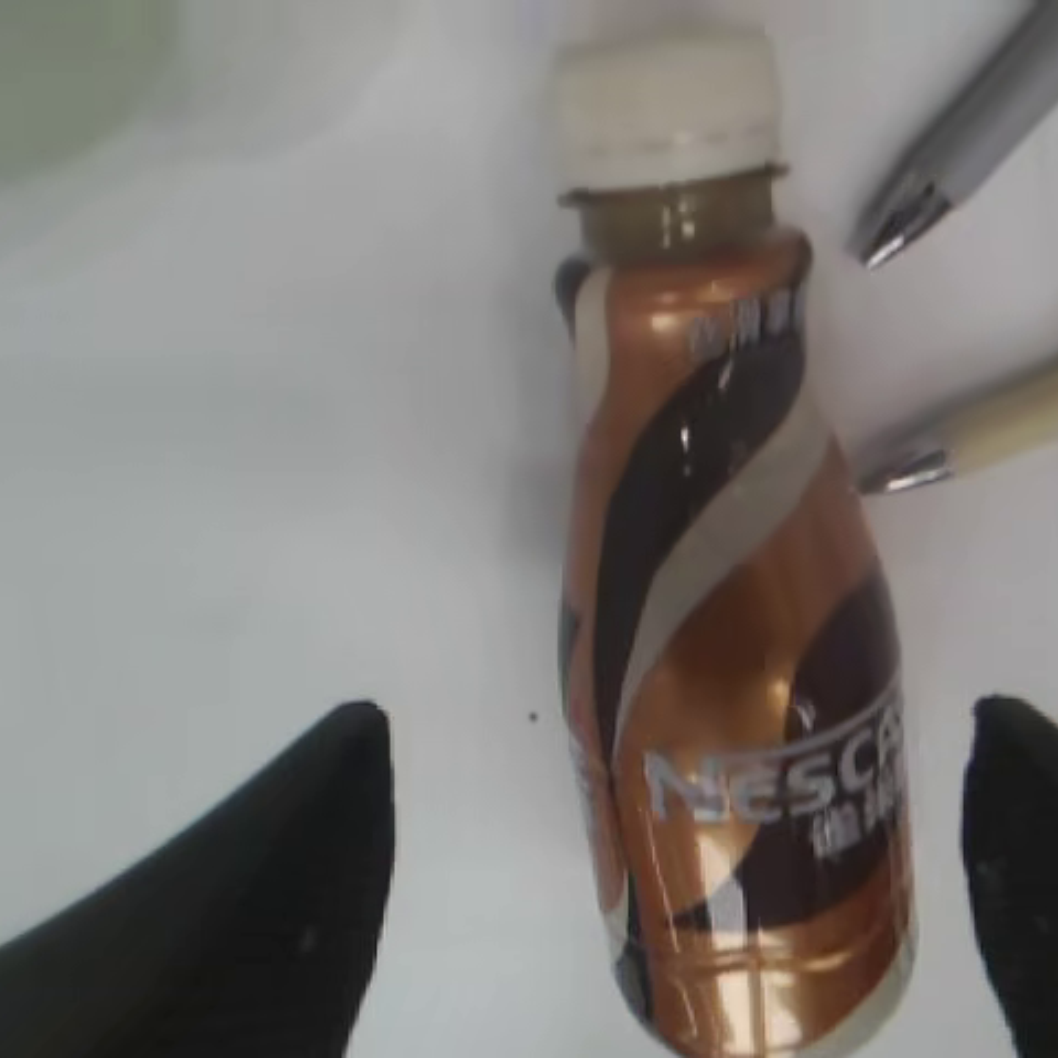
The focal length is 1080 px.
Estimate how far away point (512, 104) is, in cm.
17.4
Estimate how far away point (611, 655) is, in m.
0.163
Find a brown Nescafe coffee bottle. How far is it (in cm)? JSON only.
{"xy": [735, 706], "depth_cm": 15.7}
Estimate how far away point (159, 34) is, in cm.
16.9
